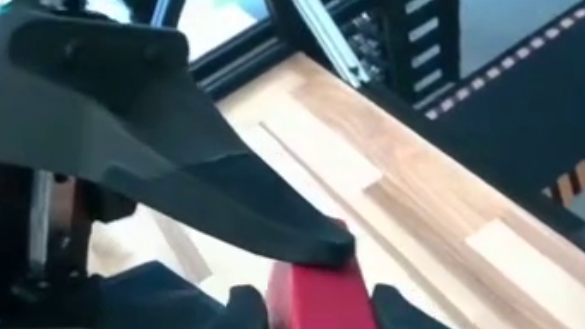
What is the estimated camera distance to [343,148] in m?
0.546

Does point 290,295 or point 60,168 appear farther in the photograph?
point 60,168

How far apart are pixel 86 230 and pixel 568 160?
1.563m

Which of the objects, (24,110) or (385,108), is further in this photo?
(385,108)

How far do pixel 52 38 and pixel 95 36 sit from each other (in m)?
0.011

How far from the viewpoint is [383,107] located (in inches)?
22.60

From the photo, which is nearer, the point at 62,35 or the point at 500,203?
the point at 62,35

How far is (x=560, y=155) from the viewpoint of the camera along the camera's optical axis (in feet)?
5.018

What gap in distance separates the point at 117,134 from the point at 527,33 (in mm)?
2017

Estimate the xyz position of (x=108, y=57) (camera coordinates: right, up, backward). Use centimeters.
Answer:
(-4.2, 2.4, -12.7)

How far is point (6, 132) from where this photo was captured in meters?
0.110

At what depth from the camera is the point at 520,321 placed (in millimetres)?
384

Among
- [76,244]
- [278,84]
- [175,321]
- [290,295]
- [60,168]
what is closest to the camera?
[290,295]

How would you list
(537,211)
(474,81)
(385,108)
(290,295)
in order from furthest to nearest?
(474,81)
(385,108)
(537,211)
(290,295)

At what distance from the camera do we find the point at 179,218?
110 millimetres

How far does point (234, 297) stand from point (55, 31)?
0.217 ft

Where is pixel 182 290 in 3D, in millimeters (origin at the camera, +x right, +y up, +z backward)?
(-31, -35, -152)

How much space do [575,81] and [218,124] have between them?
1800 millimetres

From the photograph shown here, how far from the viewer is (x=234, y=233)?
107 millimetres

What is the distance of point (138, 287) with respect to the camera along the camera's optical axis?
0.152 meters

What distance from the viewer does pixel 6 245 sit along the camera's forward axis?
14.1 cm

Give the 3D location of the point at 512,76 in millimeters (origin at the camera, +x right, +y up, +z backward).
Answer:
(672, 267, -1788)
